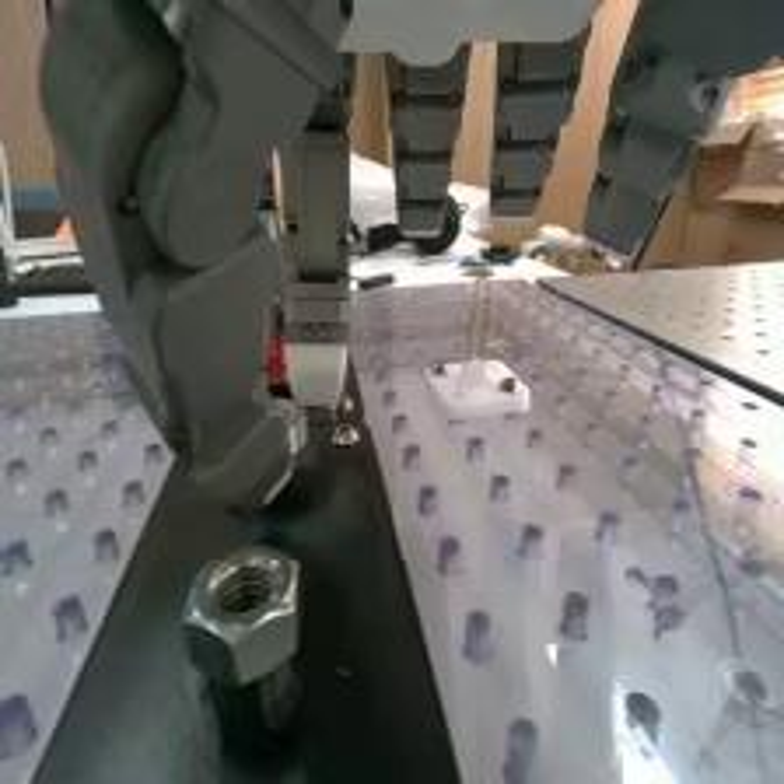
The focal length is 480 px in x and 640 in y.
Operator: What's the large hex nut seen at 239,621's width? Report lengths in metres.
Robot: approximately 0.018 metres
Operator: Depth reading at the large hex nut seen at 239,621? Report lengths in metres.
Robot: approximately 0.078 metres
